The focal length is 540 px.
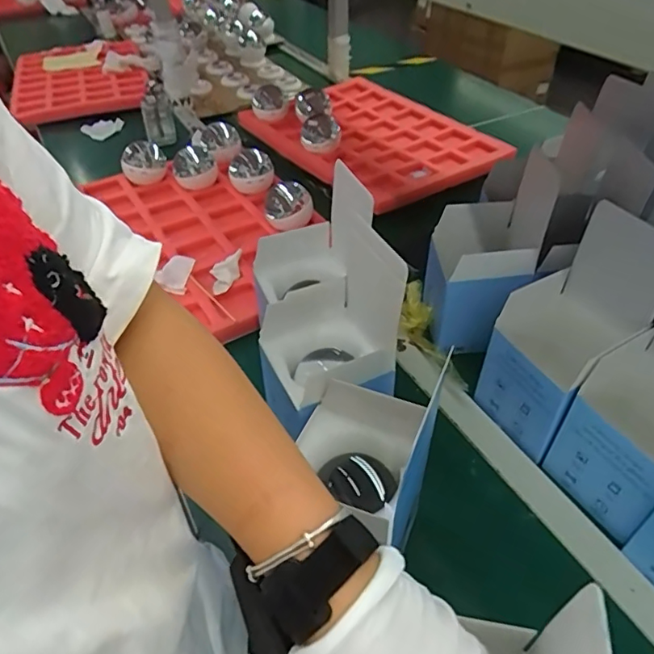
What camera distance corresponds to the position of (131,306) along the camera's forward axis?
28.3 centimetres

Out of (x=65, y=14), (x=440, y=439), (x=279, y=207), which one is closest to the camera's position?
(x=440, y=439)

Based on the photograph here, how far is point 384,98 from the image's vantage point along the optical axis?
1234mm

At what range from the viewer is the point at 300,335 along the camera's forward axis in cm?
55.8

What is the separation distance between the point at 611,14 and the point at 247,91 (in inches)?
42.91

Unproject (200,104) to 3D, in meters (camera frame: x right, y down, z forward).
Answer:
(-0.318, -0.560, 1.354)

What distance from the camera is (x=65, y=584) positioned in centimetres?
22.8

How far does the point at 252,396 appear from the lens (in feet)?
1.041

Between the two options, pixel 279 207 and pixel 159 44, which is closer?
pixel 279 207

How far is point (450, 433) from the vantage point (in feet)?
2.000

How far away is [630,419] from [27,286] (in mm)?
558

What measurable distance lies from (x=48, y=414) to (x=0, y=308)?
4.4 cm

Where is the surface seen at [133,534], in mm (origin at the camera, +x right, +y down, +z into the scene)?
(-97, 104, 270)

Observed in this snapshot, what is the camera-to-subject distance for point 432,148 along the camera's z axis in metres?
1.032

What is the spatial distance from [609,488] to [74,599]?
463 mm

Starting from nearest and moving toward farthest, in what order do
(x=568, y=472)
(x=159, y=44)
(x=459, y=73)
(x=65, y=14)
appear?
(x=568, y=472), (x=159, y=44), (x=459, y=73), (x=65, y=14)

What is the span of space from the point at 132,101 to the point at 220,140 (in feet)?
1.712

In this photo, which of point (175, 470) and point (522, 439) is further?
point (522, 439)

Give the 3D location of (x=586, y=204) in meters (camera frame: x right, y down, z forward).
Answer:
(0.332, -0.157, 0.689)

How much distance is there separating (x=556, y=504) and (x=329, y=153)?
28.77 inches

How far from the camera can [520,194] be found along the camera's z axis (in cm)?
67.1

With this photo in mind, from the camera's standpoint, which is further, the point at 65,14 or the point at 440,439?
the point at 65,14

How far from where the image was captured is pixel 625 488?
0.488 meters
